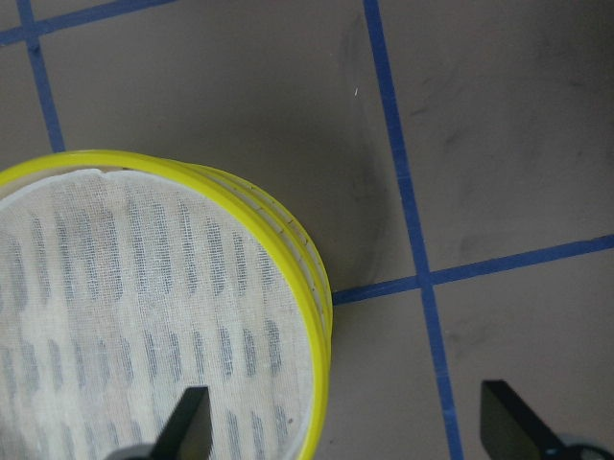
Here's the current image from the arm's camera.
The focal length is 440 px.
Tell me if the spot at pixel x=485, y=359 is nearer to the camera than 26 in. (Y/N)
Y

Tell me if the spot at pixel x=99, y=27 is nearer to the camera than 5 in. (Y/N)
N

Tell me if the spot at pixel x=72, y=112 is nearer to the camera than 30 in. (Y/N)
Y

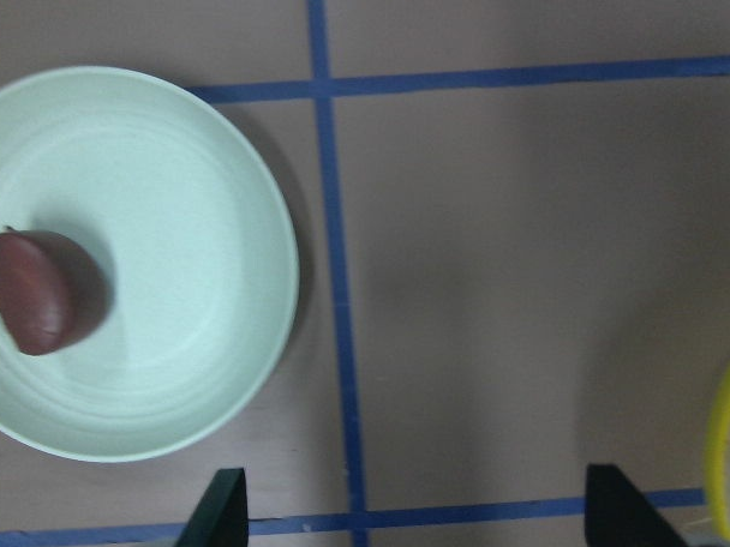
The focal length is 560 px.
Tell me if the spot at pixel x=232, y=383 is nearer to the camera than 7.5 in. (Y/N)
N

Tell me if the spot at pixel x=23, y=371 is nearer to the camera than 20 in. (Y/N)
Y

Tell me if the spot at pixel x=634, y=414 is nearer to the camera than 5 in. (Y/N)
N

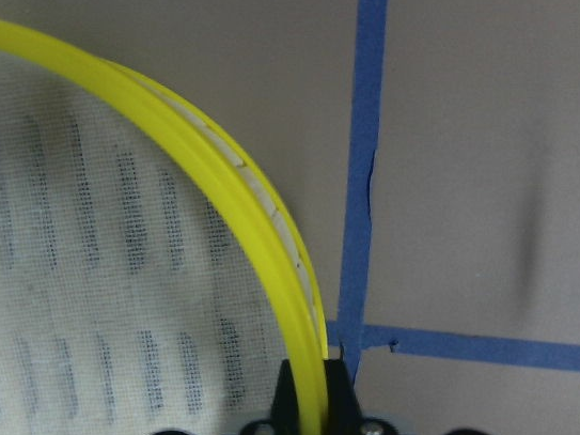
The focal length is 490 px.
Tell me if the spot at pixel x=222, y=252 is nearer to the camera than 3 in. (Y/N)
N

Tell me if the spot at pixel x=153, y=419 is nearer to the camera than 20 in. (Y/N)
Y

Tell me if the spot at pixel x=51, y=426 is nearer to the camera than 4 in. (Y/N)
N

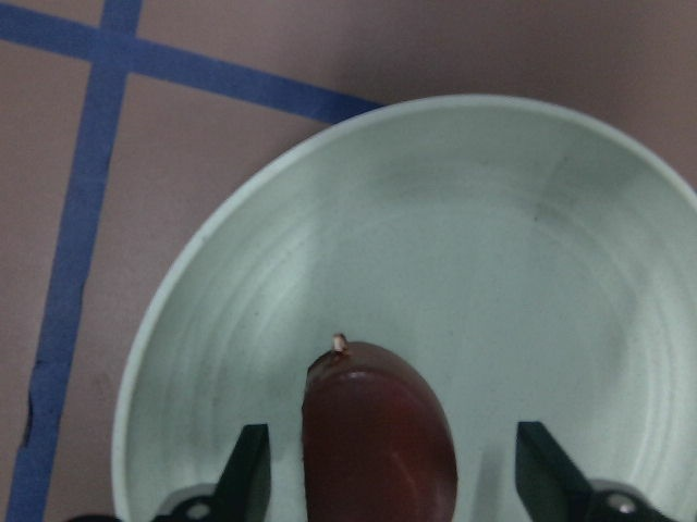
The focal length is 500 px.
Tell me if the spot at pixel x=655, y=168 is nearer to the camera than 8.7 in. (Y/N)
Y

Tell me if the spot at pixel x=424, y=469 is nearer to the camera than 2 in. (Y/N)
N

Tell me if the spot at pixel x=597, y=178 is nearer to the camera than 10 in. (Y/N)
Y

